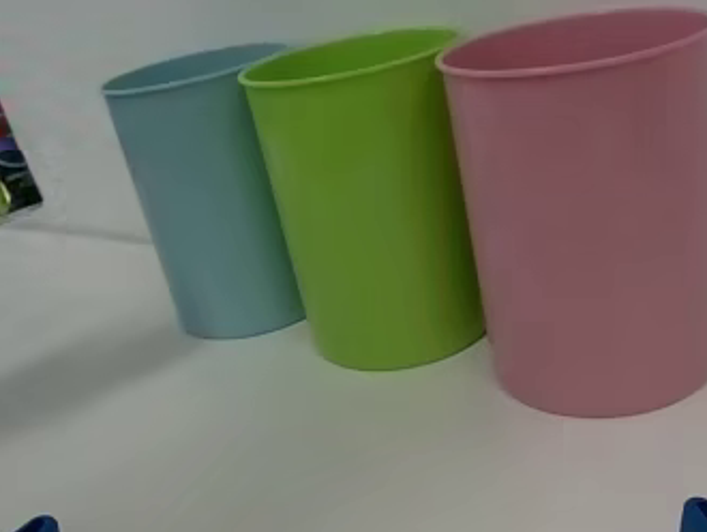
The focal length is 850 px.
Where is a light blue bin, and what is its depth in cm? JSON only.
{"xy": [217, 194], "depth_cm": 65.1}
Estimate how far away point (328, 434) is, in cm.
56.0
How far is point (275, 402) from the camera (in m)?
0.61
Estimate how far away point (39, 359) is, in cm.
76.0
